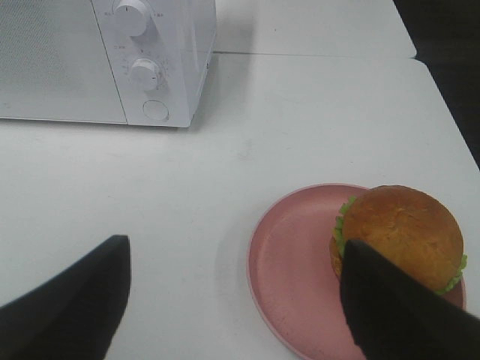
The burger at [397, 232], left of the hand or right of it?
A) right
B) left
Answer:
A
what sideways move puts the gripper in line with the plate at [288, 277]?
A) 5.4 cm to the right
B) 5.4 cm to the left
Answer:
A
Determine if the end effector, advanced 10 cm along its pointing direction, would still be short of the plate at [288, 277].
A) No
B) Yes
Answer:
B
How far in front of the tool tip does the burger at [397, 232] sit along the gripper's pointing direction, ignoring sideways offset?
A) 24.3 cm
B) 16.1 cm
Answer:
B
